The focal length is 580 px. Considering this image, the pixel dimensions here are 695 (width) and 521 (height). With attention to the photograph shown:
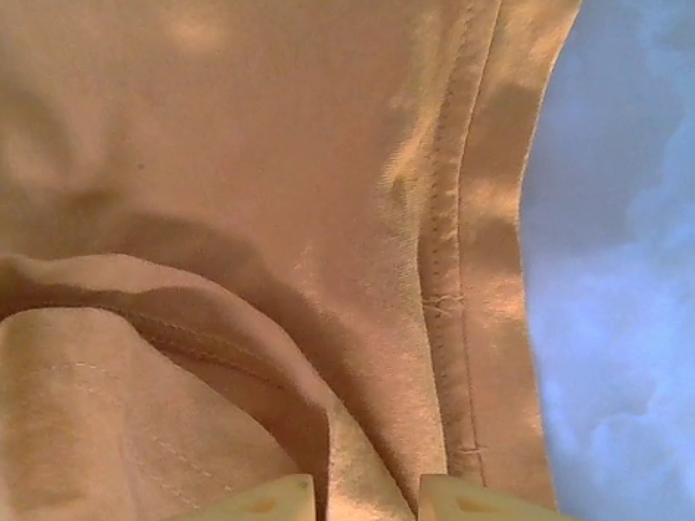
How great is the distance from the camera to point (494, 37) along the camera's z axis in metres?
0.135

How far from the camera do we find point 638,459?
0.457ft

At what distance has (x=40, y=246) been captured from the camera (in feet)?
0.487

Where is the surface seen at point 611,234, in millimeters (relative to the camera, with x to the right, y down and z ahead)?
(63, -6, 136)

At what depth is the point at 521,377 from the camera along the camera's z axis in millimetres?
141

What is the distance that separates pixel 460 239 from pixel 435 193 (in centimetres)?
1.3

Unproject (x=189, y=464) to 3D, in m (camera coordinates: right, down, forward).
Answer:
(-0.034, 0.044, 0.125)

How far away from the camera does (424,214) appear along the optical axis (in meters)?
0.140

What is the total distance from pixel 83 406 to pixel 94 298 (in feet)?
0.084

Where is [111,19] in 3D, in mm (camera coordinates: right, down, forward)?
(-58, -59, 144)

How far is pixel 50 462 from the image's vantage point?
0.441 feet

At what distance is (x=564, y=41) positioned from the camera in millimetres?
133

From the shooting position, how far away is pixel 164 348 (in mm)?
138

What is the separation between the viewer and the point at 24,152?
15.0cm

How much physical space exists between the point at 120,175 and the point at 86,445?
0.066m

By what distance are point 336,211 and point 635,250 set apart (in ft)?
0.236

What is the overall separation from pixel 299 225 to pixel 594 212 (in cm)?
7.1

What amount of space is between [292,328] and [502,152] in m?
0.066
